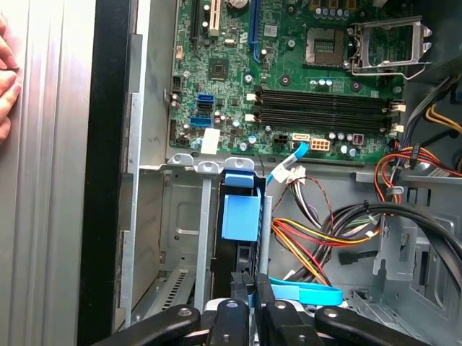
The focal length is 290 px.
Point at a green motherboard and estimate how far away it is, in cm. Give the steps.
Location: (267, 61)
Opposite edges: (173, 67), (403, 83)
Span in the image = sqrt((403 - 173)**2 + (83 - 67)**2) = 231 px
True span ~ 24.3 cm
Distance = focal length * true span / span in the image = 290 * 24.3 / 231 = 30.5 cm
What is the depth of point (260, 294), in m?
0.126
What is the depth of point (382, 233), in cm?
26.0
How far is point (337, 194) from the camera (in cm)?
31.7
